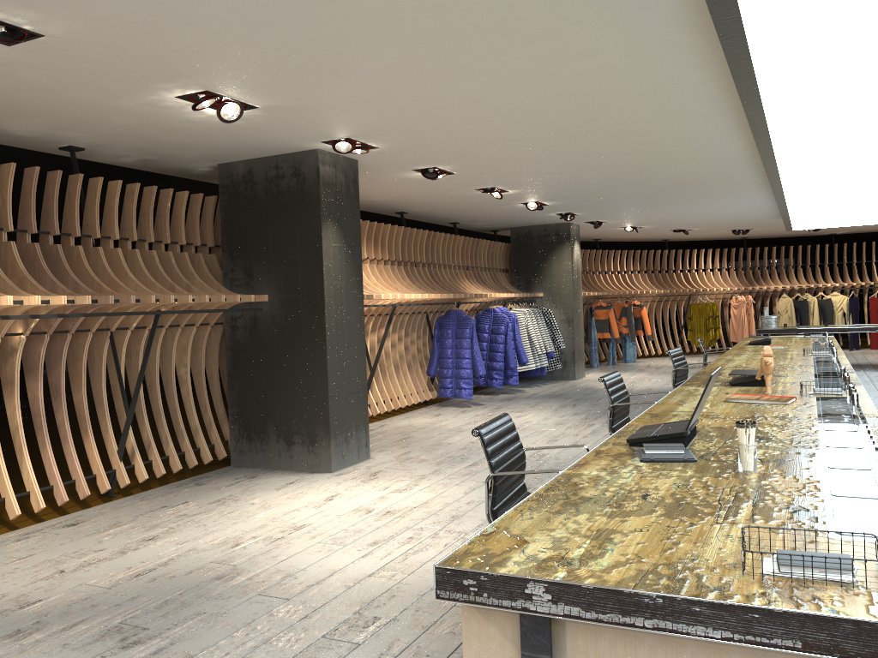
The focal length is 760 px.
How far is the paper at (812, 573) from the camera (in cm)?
174.2
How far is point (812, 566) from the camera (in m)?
1.74
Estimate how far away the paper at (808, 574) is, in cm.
174.2
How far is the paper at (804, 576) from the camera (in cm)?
174.2
